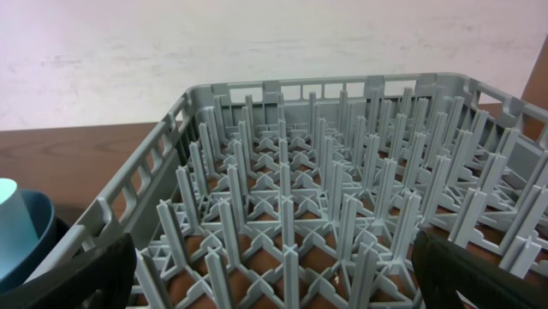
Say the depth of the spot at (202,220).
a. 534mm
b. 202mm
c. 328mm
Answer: c
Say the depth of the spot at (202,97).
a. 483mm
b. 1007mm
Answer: a
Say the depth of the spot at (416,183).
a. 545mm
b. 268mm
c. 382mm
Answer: c
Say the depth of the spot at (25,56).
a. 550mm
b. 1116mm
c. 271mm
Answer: a
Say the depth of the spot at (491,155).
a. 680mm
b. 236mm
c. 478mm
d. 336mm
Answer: d
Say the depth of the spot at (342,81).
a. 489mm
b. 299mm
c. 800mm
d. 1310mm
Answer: a
